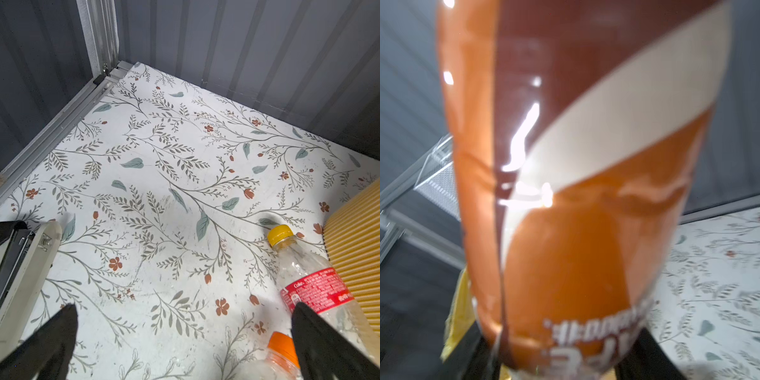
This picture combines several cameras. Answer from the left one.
How far in front of the end effector tip, along its axis, is the red-label bottle at <315, 289>? No need to be exact. Reply in plain English. 0.09 meters more.
What's the left-right and up-down distance between where the gripper is pointing and the orange-capped bottle at <279, 346>? No need to be exact. Reply in plain English. Roughly 0.09 meters right and 0.12 meters down.
Is the orange-capped bottle at <279, 346> still farther away than 0.1 meters along the line the tool tip is pointing? True or false? false
